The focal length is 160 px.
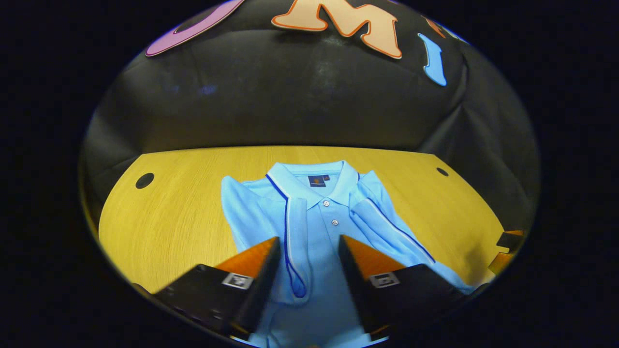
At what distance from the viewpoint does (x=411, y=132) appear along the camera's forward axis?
425 millimetres

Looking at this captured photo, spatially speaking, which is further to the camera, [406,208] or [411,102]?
[411,102]

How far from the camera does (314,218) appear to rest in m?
0.183

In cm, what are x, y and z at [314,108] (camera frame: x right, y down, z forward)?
(1.1, -17.0, 30.7)

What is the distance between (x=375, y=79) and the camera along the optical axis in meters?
0.264

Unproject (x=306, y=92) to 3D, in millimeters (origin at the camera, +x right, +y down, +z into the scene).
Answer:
(-6, -201, 276)

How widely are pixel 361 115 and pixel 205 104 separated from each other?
13.98 inches

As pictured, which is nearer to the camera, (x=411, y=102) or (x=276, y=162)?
(x=276, y=162)

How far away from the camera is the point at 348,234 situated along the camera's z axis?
16.8 cm

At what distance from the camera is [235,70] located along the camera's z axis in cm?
19.7

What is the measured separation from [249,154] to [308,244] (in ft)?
0.776

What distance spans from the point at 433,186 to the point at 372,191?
0.225 m

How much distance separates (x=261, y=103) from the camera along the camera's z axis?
0.269 m

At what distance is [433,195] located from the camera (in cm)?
26.2

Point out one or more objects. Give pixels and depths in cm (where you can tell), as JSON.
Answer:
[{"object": "blue shirt", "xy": [314, 212], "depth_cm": 19.0}, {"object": "table", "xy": [169, 217]}]

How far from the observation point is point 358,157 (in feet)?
1.157

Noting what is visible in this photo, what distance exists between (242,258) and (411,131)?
1.867 ft

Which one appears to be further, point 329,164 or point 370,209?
point 329,164
